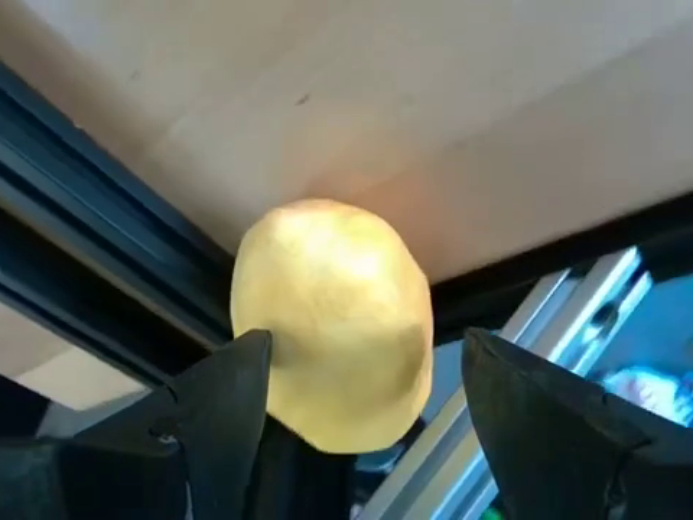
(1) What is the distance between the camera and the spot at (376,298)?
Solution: 11.5 centimetres from the camera.
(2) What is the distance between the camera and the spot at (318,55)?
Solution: 10.9 centimetres from the camera.
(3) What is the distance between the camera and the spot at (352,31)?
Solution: 10.4 centimetres from the camera.
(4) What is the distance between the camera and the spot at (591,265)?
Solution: 14.6 centimetres from the camera.
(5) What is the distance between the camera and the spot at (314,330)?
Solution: 11.6 centimetres from the camera.
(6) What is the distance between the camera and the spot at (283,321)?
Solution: 11.8 centimetres from the camera.
